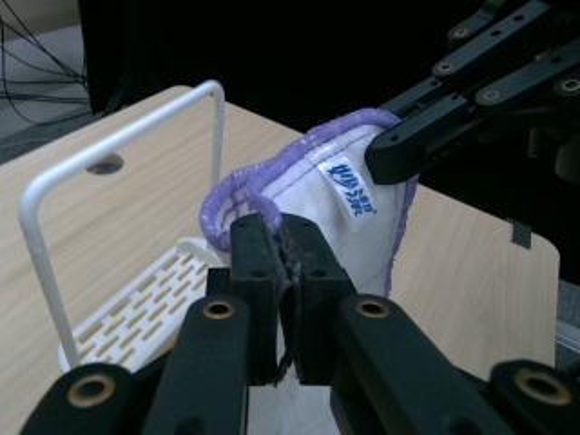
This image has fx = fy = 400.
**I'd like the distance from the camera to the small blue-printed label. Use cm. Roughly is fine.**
about 14 cm

